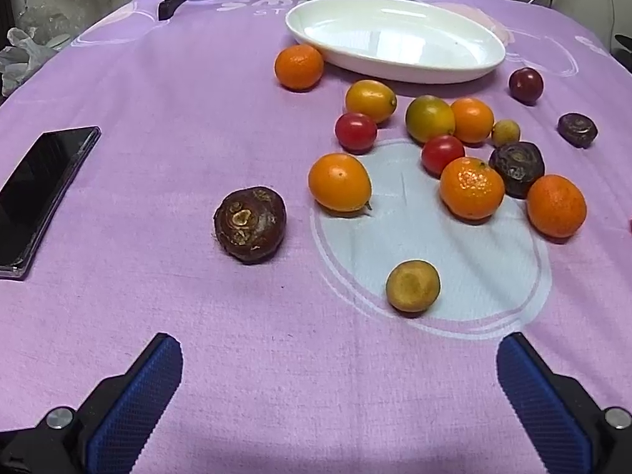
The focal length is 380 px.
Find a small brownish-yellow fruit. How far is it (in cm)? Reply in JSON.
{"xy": [411, 286], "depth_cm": 18.4}
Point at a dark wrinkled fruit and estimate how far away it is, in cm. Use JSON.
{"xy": [249, 224], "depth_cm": 20.5}
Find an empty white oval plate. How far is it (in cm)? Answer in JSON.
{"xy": [395, 38], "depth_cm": 43.2}
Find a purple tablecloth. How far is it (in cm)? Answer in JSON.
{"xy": [156, 319], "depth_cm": 18.4}
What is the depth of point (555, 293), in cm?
20.8
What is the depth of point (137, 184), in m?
0.248
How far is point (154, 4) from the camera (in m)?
0.514
